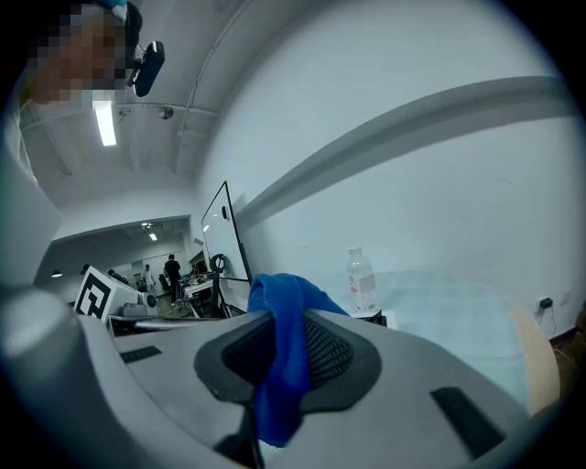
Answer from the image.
**From the camera's point of view, which is nearer: pixel (183, 251) or pixel (346, 157)?**
pixel (346, 157)

**Please compare pixel (315, 244) and pixel (392, 275) and say which is nearer to the camera.**
pixel (392, 275)

**Which has the lower depth value, pixel (379, 245) or pixel (174, 176)?**
pixel (379, 245)

**Depth to pixel (269, 219), please.**
124.6 cm

**From pixel (183, 251), how far is pixel (174, 176)?**
288.3 cm

**Find the real distance, not the image one, between pixel (392, 275) and pixel (315, 244).**
52.5 cm

